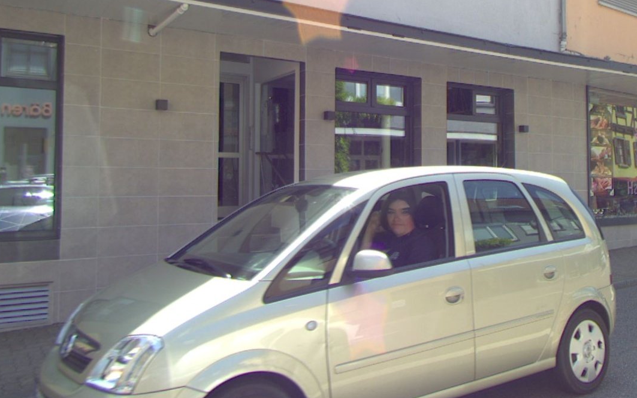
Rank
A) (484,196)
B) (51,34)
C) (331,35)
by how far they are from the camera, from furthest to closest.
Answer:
(331,35), (51,34), (484,196)

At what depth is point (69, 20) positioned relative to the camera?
6113 mm

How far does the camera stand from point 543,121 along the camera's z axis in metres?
9.62

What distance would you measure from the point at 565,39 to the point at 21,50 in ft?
28.4

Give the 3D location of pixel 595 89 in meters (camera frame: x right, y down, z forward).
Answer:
(5.45, -2.07, 11.12)

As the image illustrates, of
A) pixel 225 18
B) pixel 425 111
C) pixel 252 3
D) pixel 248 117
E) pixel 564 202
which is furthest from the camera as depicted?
pixel 248 117

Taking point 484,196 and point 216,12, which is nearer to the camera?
point 484,196

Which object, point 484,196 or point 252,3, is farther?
point 252,3

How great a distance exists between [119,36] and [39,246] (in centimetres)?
221

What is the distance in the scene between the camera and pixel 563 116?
32.3ft

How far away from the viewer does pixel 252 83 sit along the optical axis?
29.1ft

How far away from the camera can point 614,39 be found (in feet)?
35.4

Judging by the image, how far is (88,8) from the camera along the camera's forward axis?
6190 millimetres

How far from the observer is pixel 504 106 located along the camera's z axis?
9.26 m

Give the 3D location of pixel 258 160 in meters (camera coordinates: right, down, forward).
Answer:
(-0.89, -0.56, 8.91)

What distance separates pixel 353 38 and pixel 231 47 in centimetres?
164

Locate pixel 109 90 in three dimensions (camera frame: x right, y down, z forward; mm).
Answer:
(-2184, -1108, 6315)

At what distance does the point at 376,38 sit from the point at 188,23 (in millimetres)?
2461

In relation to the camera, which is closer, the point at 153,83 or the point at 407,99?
the point at 153,83

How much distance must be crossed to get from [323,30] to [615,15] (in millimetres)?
6774

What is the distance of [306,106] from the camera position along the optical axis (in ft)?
24.4

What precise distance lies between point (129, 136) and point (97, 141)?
1.05ft

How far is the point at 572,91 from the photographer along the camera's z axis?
9.97 meters
